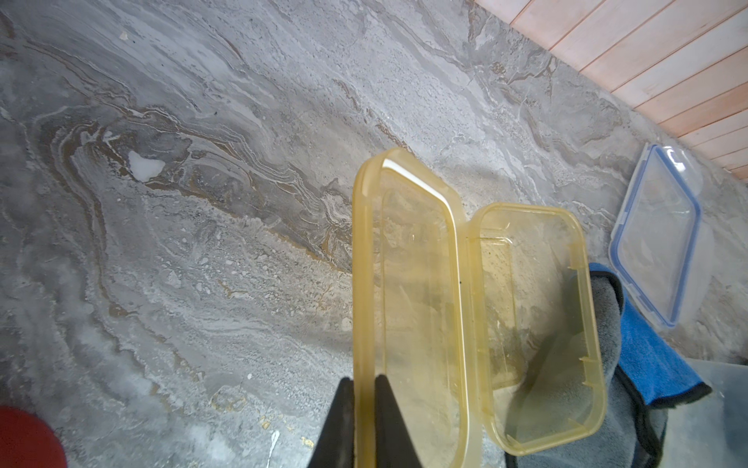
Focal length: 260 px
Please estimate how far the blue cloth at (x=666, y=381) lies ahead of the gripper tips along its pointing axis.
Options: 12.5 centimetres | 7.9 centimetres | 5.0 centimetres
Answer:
12.5 centimetres
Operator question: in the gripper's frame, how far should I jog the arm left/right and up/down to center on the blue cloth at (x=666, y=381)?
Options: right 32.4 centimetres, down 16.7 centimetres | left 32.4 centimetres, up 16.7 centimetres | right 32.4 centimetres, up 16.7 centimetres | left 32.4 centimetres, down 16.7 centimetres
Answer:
right 32.4 centimetres, down 16.7 centimetres
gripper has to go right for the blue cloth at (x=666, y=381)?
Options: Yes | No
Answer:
Yes
